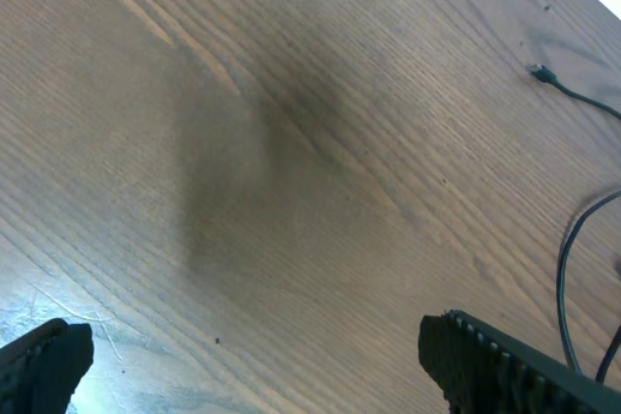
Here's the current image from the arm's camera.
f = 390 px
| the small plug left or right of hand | right |
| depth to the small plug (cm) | 38 |
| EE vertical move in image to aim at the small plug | up |
